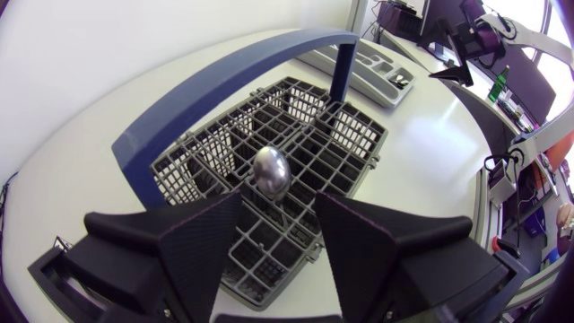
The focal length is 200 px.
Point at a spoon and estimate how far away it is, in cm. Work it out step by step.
Pixel: (272, 172)
Edge pixels: (254, 179), (288, 168)
Size in pixels = √((288 − 254)² + (179 − 168)²) = 36 px
Physical size ≈ 2.3 cm
Distance = focal length × physical size / size in pixels = 200 × 2.3 / 36 = 12.8 cm
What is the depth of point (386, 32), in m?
1.046
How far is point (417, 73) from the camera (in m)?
0.648
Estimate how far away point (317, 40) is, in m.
0.109
